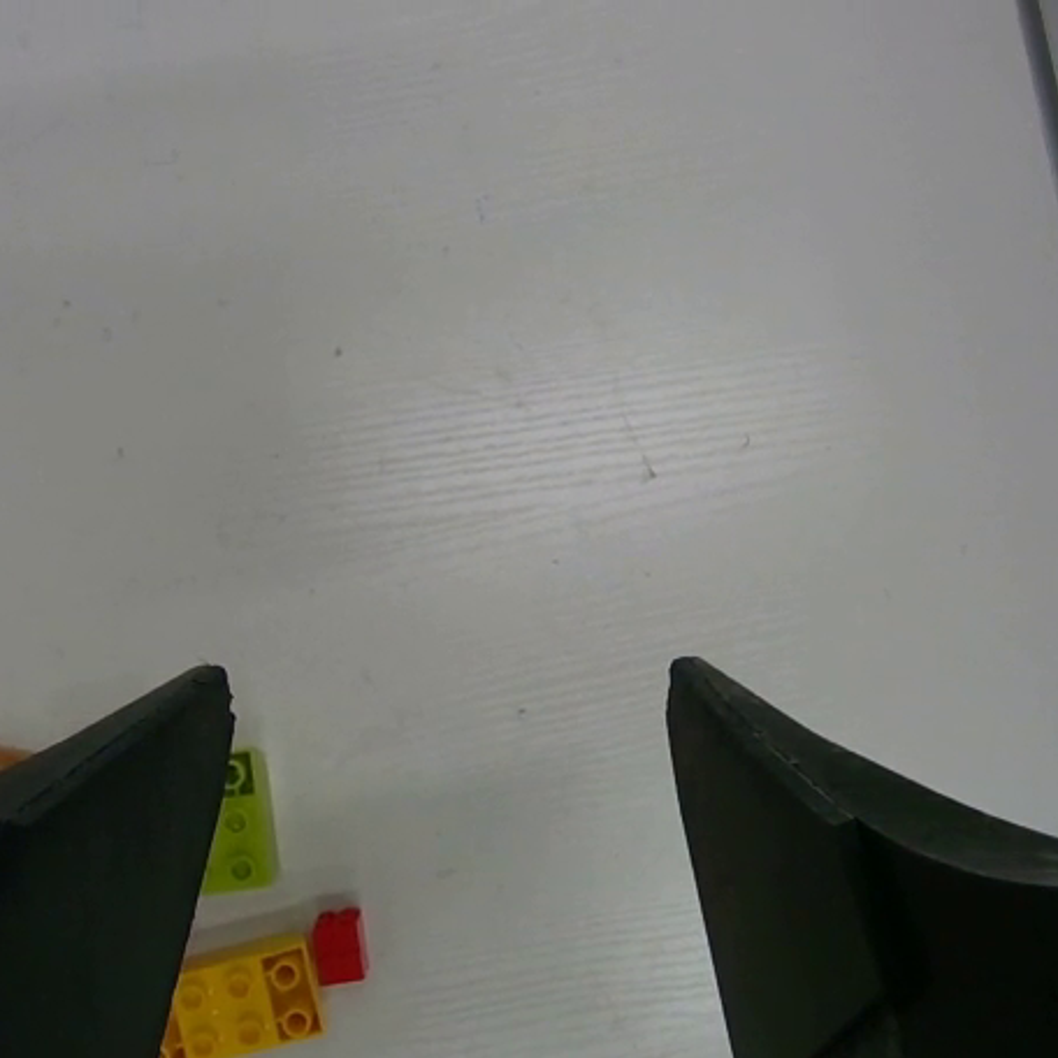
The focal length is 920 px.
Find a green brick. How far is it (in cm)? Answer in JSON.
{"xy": [240, 859], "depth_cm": 30.7}
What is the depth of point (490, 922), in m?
0.328
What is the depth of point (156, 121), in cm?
34.1
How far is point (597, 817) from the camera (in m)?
0.332
